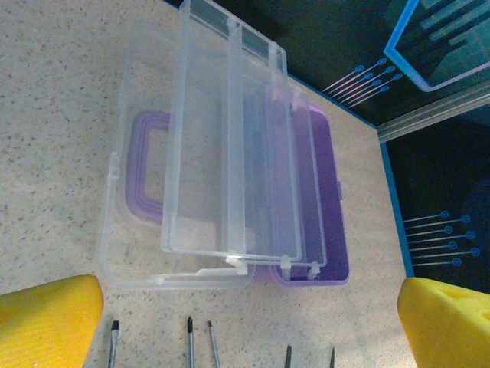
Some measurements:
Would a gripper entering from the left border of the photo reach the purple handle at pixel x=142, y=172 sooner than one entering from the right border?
Yes

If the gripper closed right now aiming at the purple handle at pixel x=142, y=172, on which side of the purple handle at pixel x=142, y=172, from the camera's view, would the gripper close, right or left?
Right

